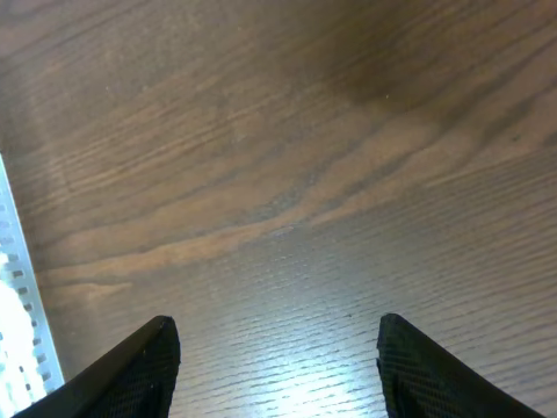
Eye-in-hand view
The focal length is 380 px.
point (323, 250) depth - 24 cm
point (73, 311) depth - 29 cm
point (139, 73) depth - 27 cm
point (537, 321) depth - 21 cm
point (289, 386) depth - 25 cm
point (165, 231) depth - 27 cm
